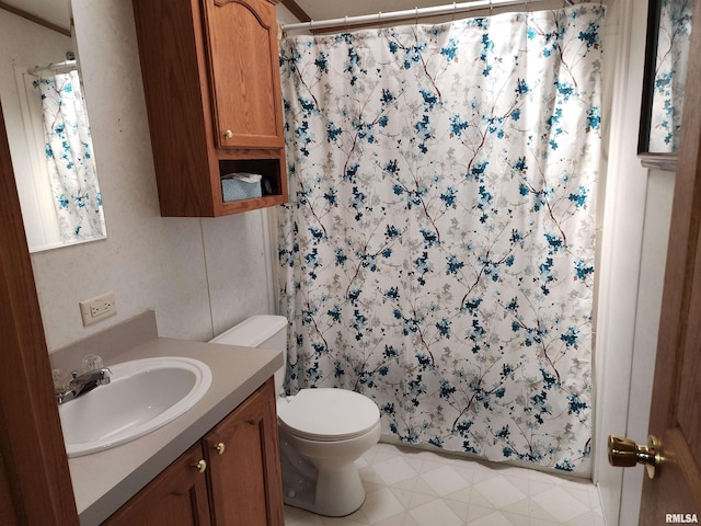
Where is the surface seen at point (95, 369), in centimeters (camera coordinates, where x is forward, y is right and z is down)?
(128, -71, 30)

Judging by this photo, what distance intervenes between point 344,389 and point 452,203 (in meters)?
1.05

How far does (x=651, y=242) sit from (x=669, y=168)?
0.28 m

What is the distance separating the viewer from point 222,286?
6.55ft

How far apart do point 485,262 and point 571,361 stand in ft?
1.86

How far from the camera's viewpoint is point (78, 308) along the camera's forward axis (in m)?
1.37

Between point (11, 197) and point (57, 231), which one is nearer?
point (11, 197)

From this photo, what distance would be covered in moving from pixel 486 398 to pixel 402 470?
537mm

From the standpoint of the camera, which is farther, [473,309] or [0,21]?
[473,309]

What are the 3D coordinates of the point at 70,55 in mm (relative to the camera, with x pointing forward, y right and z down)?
(1334, -813, -603)

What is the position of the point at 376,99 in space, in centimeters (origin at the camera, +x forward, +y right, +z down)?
(208, 12, -74)

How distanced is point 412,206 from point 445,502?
1.32 m

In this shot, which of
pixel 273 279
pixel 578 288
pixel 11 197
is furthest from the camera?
pixel 273 279

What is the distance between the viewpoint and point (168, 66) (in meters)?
1.51

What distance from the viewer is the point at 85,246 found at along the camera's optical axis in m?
1.39

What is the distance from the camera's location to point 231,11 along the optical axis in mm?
1581

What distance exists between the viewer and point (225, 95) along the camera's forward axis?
1.56 m

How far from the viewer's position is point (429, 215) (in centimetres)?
211

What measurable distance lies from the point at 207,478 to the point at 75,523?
690 mm

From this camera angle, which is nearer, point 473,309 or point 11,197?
point 11,197

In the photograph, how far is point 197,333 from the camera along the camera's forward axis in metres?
1.86

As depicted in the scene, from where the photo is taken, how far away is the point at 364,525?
189 centimetres

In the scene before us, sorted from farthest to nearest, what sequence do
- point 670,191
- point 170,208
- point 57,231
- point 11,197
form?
point 170,208 → point 57,231 → point 670,191 → point 11,197
